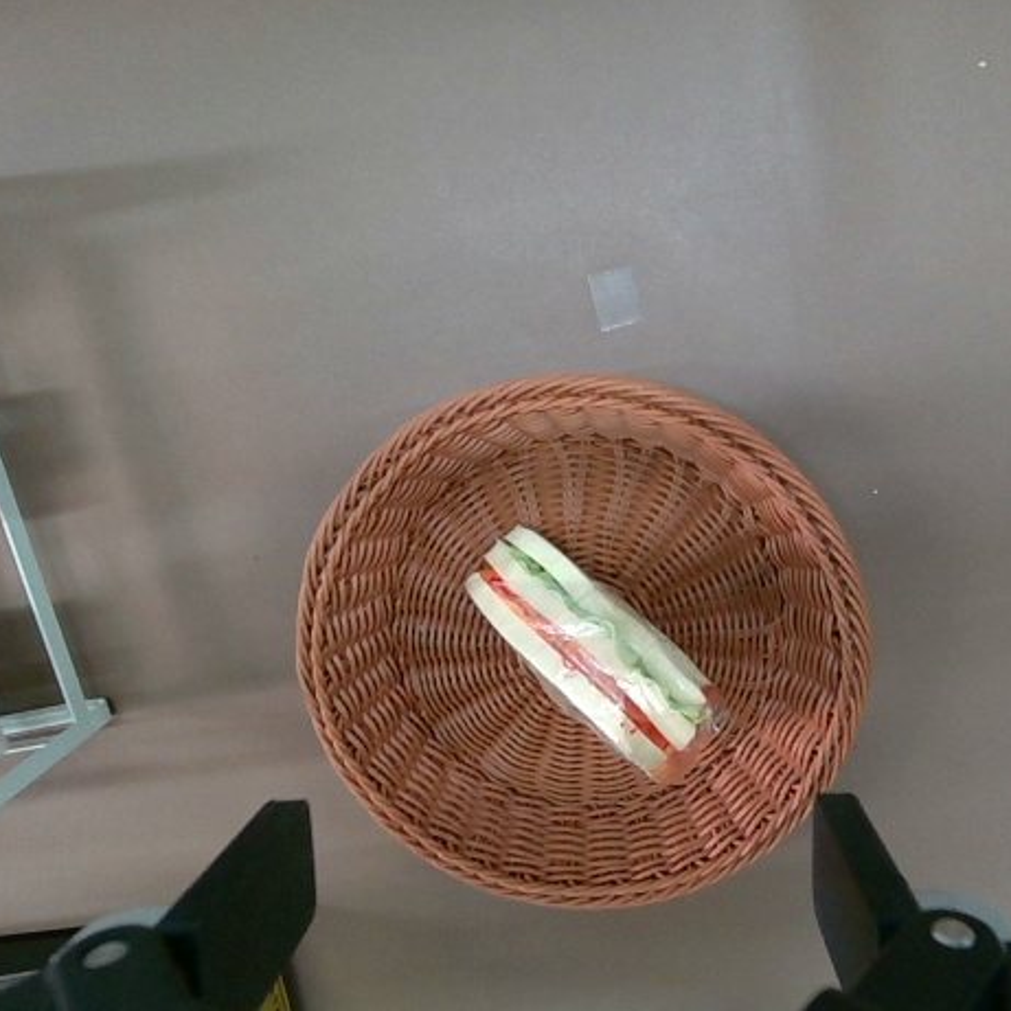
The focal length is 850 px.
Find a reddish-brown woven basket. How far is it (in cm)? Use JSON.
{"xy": [384, 683], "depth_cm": 48.3}
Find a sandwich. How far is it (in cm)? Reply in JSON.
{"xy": [591, 656], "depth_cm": 39.8}
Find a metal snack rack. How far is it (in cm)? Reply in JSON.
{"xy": [1, 615], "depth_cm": 50.6}
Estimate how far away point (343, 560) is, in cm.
43.7
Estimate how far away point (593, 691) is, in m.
0.390
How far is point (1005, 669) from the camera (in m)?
0.491
